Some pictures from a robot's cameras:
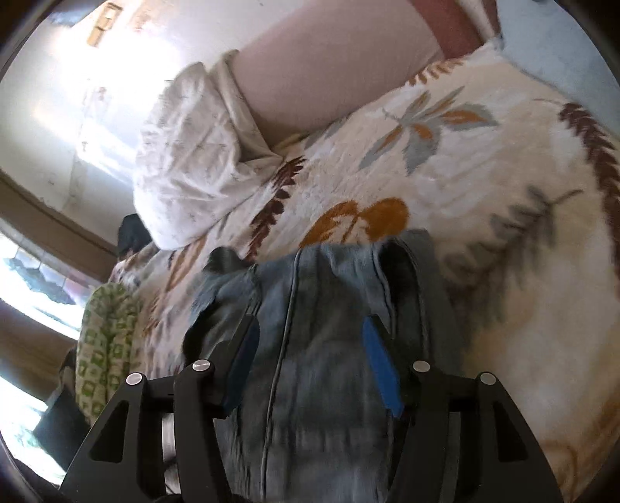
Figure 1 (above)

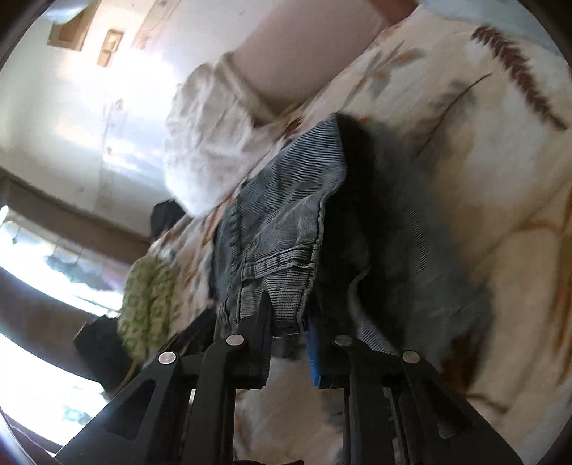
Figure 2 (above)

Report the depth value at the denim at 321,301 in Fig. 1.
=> approx. 6 inches
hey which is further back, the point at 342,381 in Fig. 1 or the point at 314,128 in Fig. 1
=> the point at 314,128 in Fig. 1
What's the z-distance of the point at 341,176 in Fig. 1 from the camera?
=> approx. 10 inches
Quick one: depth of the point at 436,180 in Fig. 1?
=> approx. 7 inches
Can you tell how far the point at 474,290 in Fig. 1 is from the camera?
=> approx. 5 inches
